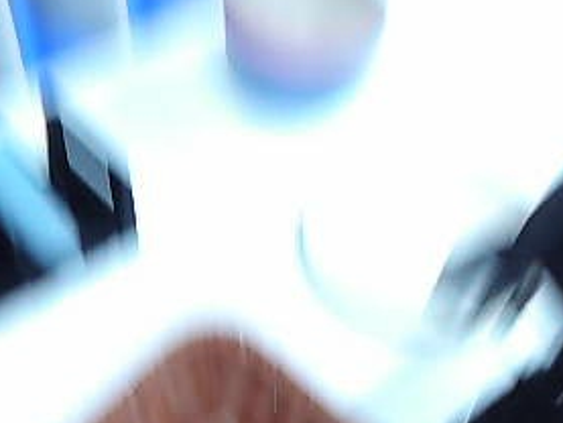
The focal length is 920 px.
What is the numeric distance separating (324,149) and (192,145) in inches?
4.80

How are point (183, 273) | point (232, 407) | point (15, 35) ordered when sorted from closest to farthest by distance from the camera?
point (232, 407), point (183, 273), point (15, 35)

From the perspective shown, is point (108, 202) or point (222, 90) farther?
point (222, 90)

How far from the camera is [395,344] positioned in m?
0.687

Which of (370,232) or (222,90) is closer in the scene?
(370,232)

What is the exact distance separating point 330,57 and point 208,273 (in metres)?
0.220

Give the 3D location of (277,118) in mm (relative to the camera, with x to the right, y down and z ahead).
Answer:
(-4, -88, 878)

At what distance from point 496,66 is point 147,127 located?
36.4 centimetres

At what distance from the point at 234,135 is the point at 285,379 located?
37.1 cm

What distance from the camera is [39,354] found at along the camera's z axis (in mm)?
674

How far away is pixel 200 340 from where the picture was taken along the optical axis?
551 mm

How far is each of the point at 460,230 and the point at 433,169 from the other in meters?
0.072

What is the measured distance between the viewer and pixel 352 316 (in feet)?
2.317

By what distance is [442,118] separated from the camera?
34.81 inches

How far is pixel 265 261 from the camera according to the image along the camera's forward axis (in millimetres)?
748

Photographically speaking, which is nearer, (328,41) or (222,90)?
(328,41)

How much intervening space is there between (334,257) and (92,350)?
204 millimetres

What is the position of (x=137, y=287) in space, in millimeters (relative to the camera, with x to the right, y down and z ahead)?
(-113, 60, 723)

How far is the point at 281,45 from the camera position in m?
0.793

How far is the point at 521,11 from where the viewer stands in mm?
1022

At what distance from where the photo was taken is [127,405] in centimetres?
52.0

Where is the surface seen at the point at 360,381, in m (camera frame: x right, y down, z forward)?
(0.057, 0.122, 0.663)

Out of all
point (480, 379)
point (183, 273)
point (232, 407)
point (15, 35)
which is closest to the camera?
point (232, 407)
